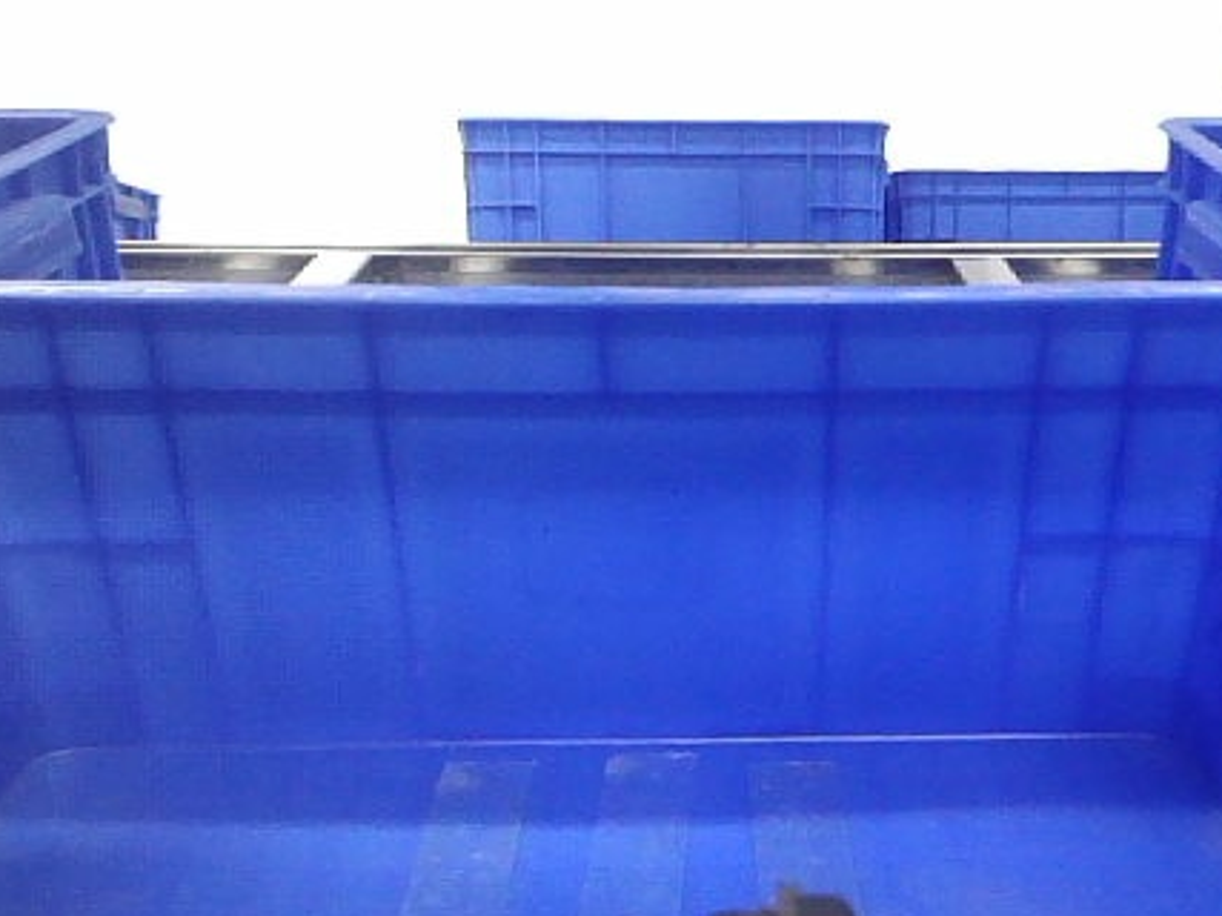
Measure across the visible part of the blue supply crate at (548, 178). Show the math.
True span ≈ 44.0 cm
Edge pixels: (467, 181), (885, 181)
Apparent span = 885 − 467 = 418 px
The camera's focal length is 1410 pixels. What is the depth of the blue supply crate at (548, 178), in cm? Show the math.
Depth = focal length × true span / apparent span = 1410 × 44.0 / 418 = 148.4 cm
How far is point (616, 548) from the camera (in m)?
0.46
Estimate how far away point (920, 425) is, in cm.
44.2
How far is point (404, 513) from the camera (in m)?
0.45
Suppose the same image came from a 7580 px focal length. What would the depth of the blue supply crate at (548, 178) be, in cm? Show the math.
Depth = focal length × true span / apparent span = 7580 × 44.0 / 418 = 797.9 cm
